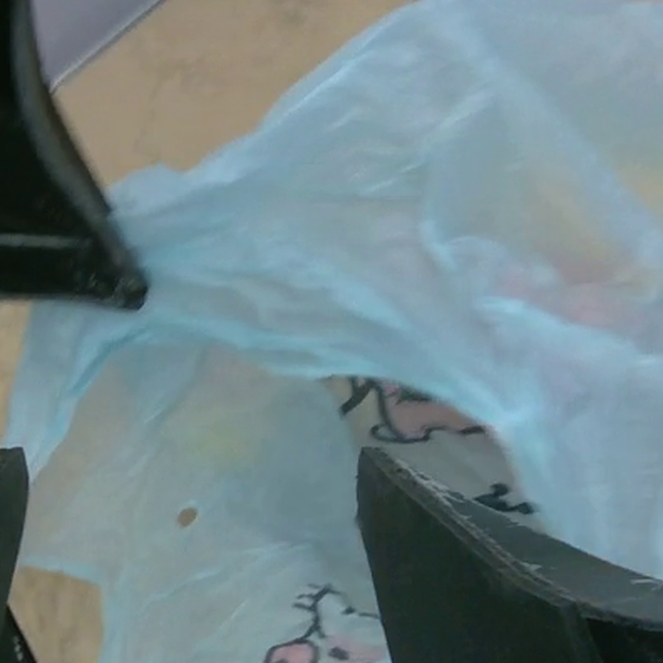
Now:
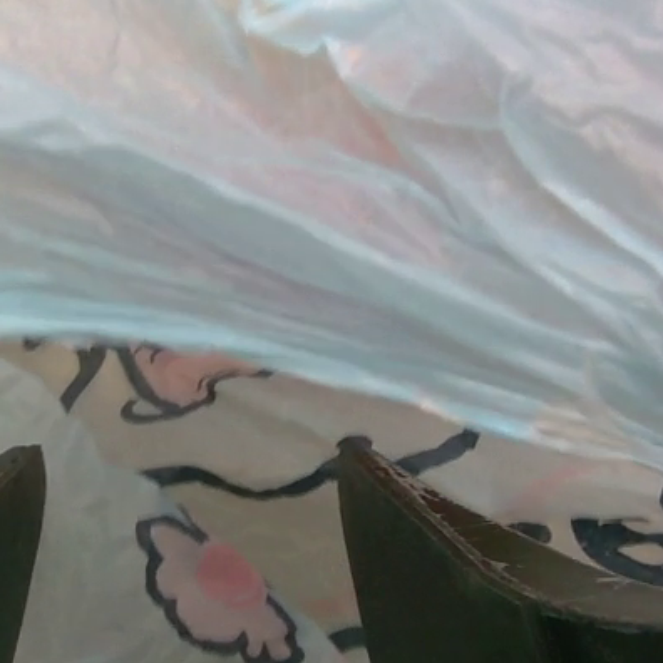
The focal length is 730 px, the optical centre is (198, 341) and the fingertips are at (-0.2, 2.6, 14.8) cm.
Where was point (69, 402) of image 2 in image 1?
[345, 411]
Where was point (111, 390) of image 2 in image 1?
[368, 412]
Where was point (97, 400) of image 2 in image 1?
[359, 415]
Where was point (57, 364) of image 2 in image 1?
[342, 391]
